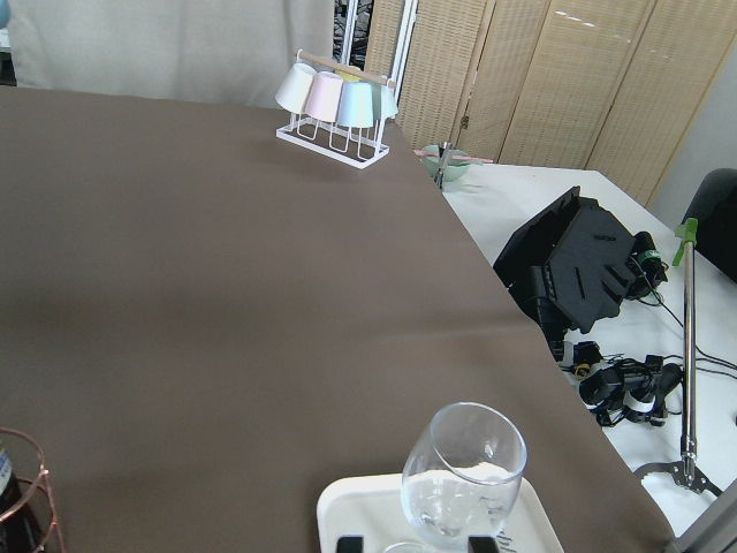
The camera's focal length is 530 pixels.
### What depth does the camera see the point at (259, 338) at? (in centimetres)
67 cm

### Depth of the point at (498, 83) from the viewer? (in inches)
76 in

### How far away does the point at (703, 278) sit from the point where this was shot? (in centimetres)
120 cm

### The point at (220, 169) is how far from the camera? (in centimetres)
102 cm

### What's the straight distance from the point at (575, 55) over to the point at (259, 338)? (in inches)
74 in

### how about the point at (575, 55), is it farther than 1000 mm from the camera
yes

